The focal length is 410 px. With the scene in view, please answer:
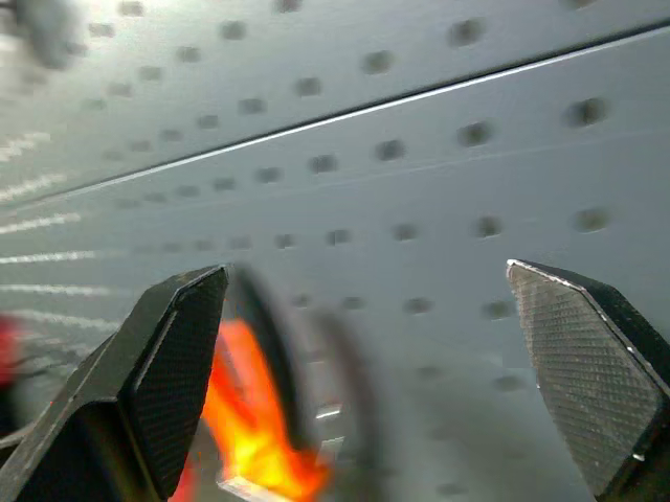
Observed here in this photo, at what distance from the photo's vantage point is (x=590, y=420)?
0.072m

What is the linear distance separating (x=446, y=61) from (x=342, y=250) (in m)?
0.069

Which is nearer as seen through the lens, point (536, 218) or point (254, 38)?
point (536, 218)

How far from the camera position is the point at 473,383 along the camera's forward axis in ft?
0.442

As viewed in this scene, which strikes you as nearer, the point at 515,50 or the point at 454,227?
the point at 515,50

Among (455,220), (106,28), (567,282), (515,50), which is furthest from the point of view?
(106,28)

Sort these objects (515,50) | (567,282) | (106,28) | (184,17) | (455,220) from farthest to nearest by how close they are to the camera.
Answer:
(106,28)
(184,17)
(455,220)
(515,50)
(567,282)

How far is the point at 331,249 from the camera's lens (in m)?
0.151

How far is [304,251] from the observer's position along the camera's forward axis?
0.158m

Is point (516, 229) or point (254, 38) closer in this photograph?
point (516, 229)

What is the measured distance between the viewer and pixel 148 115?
0.597ft

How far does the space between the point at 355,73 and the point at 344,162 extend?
0.091ft

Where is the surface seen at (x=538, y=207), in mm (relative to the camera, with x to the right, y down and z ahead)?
(56, -12, 111)

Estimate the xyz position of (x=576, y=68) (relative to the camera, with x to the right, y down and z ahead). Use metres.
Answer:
(0.058, -0.043, 0.097)

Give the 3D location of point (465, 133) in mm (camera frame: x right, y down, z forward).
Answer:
(37, -33, 115)

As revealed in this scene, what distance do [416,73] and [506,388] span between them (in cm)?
9.9

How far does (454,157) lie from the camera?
11.8 centimetres

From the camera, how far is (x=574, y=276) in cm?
8.2

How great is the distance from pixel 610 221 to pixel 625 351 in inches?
2.09

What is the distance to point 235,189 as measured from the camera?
0.169 m

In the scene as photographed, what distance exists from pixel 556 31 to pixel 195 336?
0.106 m

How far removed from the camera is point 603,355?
6.8 cm

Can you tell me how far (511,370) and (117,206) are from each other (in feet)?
0.672
